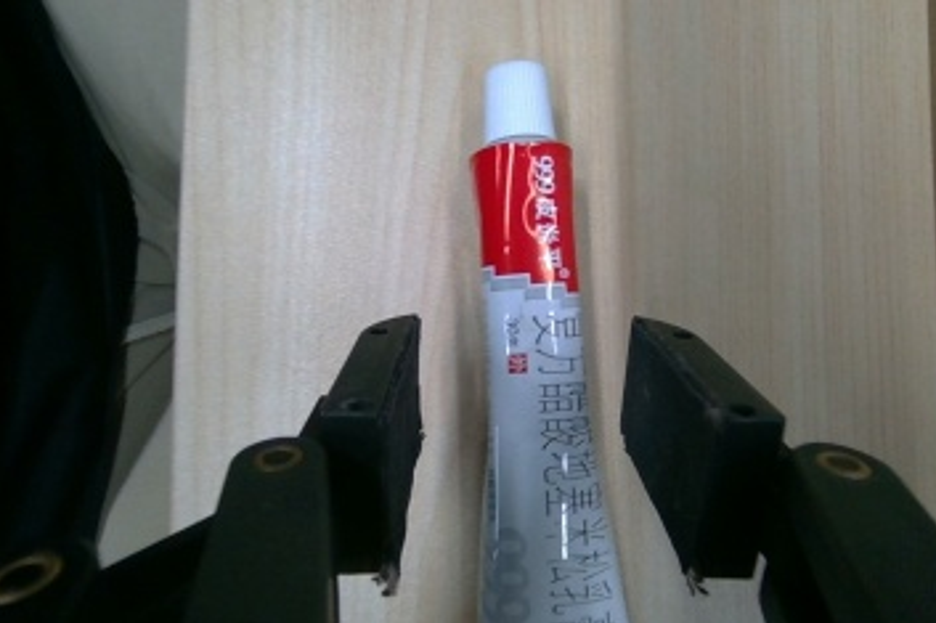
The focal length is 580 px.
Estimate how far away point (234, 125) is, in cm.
13.6
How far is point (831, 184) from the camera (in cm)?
12.8
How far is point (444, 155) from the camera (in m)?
0.133
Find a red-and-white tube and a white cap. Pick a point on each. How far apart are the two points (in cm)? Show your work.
Red-and-white tube: at (550, 558), depth ≈ 11.3 cm
White cap: at (518, 110), depth ≈ 11.4 cm
Offset in the image plane ≈ 8.9 cm
Depth offset = 11.4 - 11.3 = 0.1 cm
Straight-line distance = sqrt(offset in the image plane^2 + depth offset^2) = sqrt(8.9^2 + 0.1^2) = 8.9 cm
